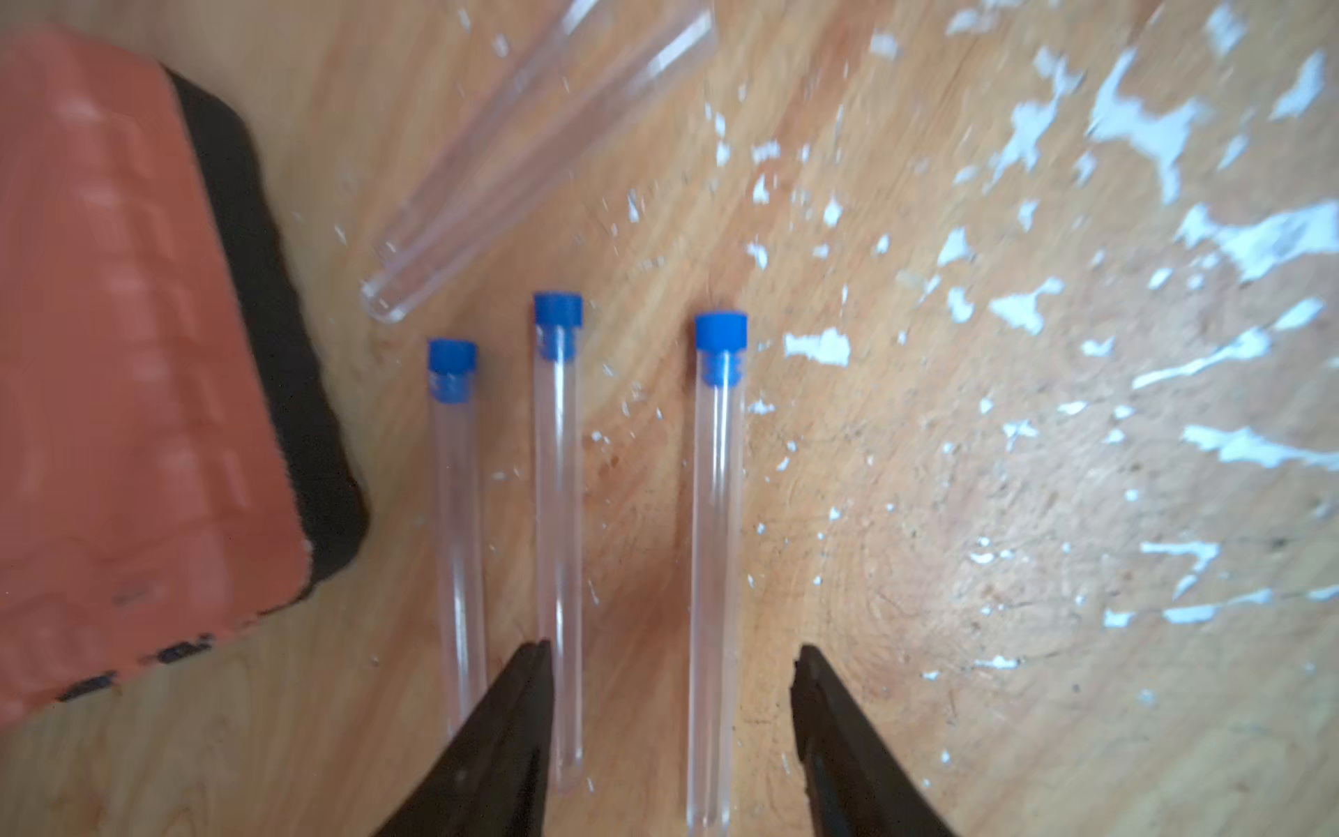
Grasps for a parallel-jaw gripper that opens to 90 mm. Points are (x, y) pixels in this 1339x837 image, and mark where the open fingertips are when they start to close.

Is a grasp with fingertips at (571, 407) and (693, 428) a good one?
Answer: No

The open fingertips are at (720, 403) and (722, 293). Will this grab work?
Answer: No

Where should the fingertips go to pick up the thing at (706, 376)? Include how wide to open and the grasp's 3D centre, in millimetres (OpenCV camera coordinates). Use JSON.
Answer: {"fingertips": [[672, 340], [772, 358]], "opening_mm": 32, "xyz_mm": [14, -16, 147]}

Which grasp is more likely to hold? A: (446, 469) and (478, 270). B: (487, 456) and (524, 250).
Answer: A

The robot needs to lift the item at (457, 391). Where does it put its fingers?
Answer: [[426, 371], [504, 376]]

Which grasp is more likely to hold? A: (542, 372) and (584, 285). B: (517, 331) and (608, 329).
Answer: B

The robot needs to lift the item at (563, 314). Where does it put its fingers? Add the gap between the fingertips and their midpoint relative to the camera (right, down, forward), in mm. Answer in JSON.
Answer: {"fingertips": [[519, 338], [600, 365]], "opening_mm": 32, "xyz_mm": [-41, -17, 160]}

